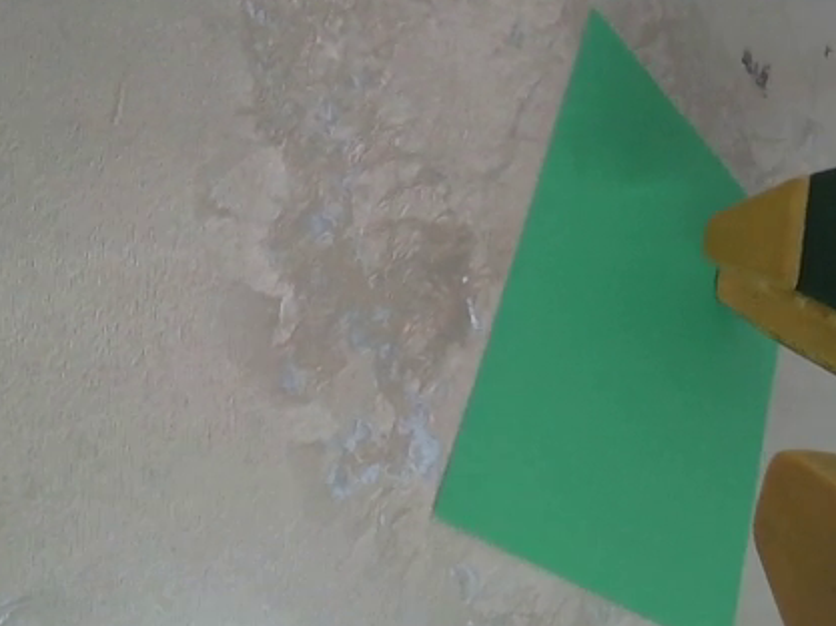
- What is the lateral distance, with direction, from the gripper tips to the thin bright green paper sheet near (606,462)? [metres]
- right 0.089 meters
- would 0.08 meters of forward travel leave the gripper short of the thin bright green paper sheet
- yes
